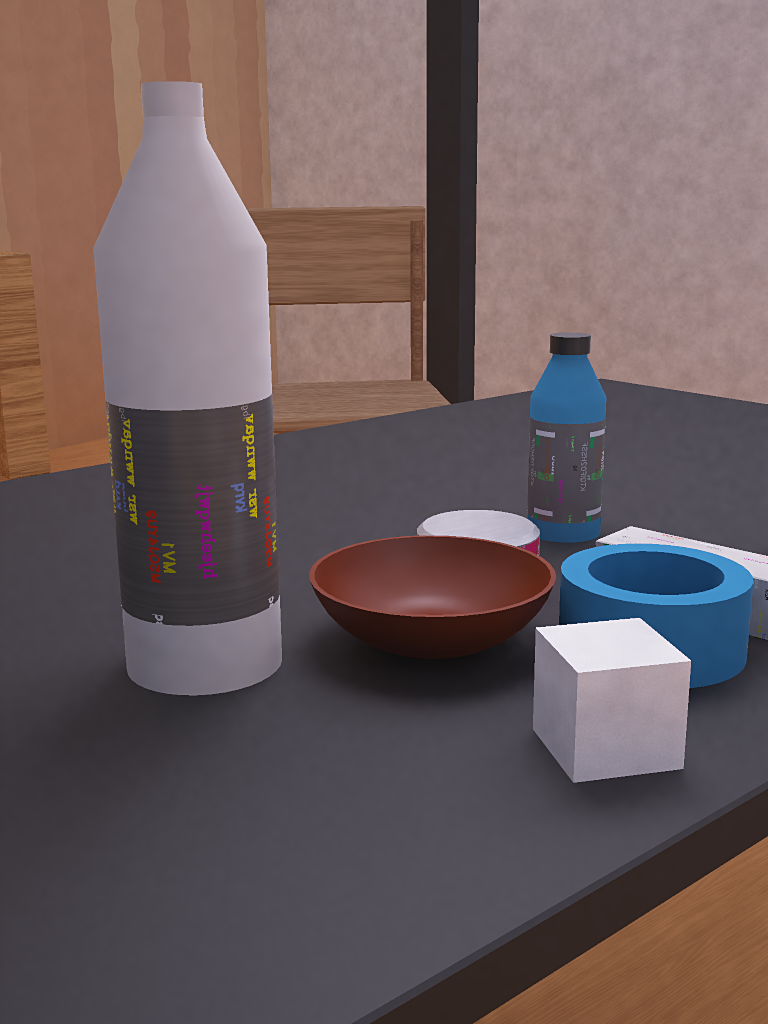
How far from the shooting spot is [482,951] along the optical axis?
1.320 feet

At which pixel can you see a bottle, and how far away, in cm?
[567, 444], 83.6 cm

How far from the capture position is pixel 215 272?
550 mm

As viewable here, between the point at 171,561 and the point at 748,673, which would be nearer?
the point at 171,561

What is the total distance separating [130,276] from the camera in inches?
21.59

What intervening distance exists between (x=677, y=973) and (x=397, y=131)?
3.52 metres

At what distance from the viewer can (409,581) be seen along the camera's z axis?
72.6 cm

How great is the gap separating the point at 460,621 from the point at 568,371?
29.7 centimetres

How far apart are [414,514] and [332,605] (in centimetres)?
31.3

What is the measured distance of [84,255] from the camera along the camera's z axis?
4.01m

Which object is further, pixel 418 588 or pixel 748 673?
pixel 418 588

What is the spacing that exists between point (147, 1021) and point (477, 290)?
3958mm

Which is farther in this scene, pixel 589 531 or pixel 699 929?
pixel 699 929

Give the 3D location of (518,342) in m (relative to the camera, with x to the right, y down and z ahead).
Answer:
(0.491, -0.618, 4.121)

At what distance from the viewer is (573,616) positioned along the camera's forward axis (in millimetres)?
631

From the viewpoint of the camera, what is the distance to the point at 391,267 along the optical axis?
100.11 inches

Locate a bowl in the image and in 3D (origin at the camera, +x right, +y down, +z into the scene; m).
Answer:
[432,589], at (0.031, 0.050, 0.724)

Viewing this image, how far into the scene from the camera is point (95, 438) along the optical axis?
418.2cm

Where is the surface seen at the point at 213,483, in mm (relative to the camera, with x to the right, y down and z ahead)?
(-87, -15, 576)
